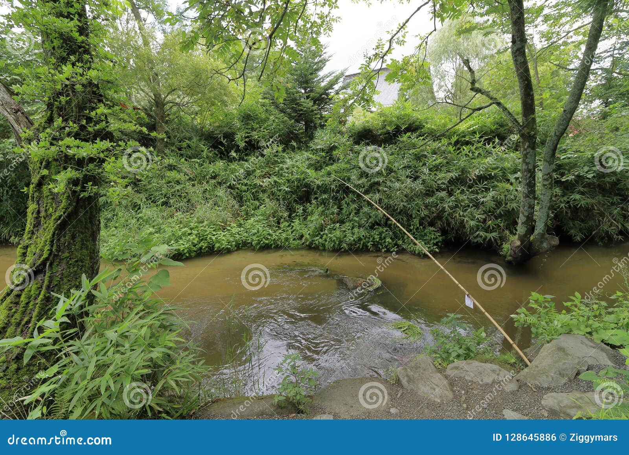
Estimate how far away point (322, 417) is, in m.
1.900
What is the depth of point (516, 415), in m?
1.776
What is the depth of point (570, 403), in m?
1.779
